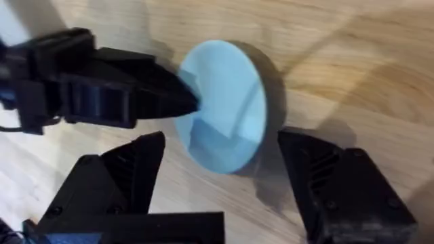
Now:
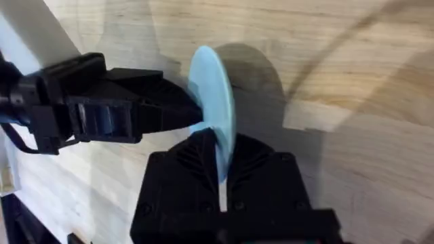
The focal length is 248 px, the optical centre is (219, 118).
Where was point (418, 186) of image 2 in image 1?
[386, 173]
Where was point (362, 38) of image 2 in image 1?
[349, 34]
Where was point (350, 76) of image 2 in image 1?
[335, 69]
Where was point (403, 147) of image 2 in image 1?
[376, 137]
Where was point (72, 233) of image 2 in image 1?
[29, 219]
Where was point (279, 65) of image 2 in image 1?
[268, 53]
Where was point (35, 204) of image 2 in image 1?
out of view
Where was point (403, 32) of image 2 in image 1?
[386, 30]
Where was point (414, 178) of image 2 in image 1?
[384, 165]
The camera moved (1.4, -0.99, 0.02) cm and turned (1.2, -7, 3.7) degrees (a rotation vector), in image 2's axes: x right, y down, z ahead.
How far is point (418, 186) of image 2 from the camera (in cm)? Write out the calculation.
Same point in image 1: (386, 173)
Lens distortion: small
Corrected for the turn = (386, 173) rotated by (-1.2, 7, -3.7) degrees = (439, 171)
Disparity in x = 439 - 418 = 21 px
Pixels from centre = 439 - 219 = 220 px
Depth = (focal length · move right - pixels from centre · move ahead) / disparity = (248 · 1.4 - 220 · 0.02) / 21 = (347.2 - 4.4) / 21 = 342.8 / 21 = 16.3 cm
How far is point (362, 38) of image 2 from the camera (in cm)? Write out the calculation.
Same point in image 1: (349, 34)
Lens distortion: small
Corrected for the turn = (349, 34) rotated by (-1.2, 7, -3.7) degrees = (383, 24)
Disparity in x = 383 - 362 = 21 px
Pixels from centre = 383 - 219 = 164 px
Depth = (focal length · move right - pixels from centre · move ahead) / disparity = (248 · 1.4 - 164 · 0.02) / 21 = (347.2 - 3.28) / 21 = 343.92 / 21 = 16.4 cm
